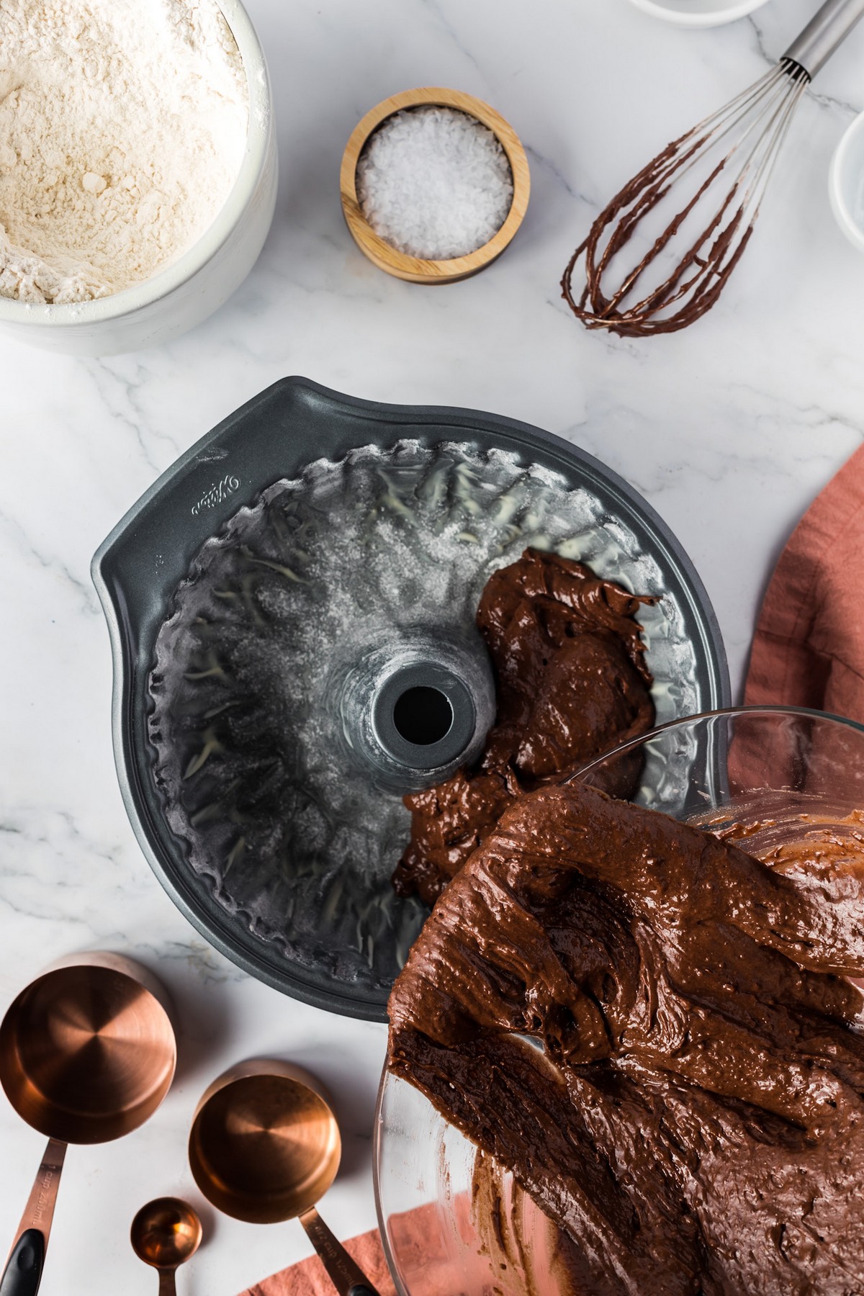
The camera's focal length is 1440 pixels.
- how long the whisk wire loop is? Reply in plain English.
- around 144 mm
- The coarse salt less wide than 200 mm? Write 1 for yes and 0 for no.
- 1
- Planning a pinch grasp on the chocolate cake batter at pixel (x=536, y=705): how wide is it? Reply in plain English.
- Just about 74 mm.
- Measure longest side of the chocolate cake batter at pixel (x=536, y=705). Reply in plain English.
- Best guess, 150 mm.
- Is the wooden pinch bowl at pixel (x=394, y=254)'s width under 40 mm? Write 1 for yes and 0 for no.
- 0
- The whisk wire loop at pixel (x=719, y=230) and the chocolate cake batter at pixel (x=536, y=705): distance? Reply in plain English.
- I get 233 mm.
- how far apart the coarse salt at pixel (x=434, y=183) and the wooden pinch bowl at pixel (x=394, y=254)
Reply in plain English.
- That's roughly 35 mm.
- Find the true width of the whisk wire loop. Reply in plain English.
- Just about 57 mm.
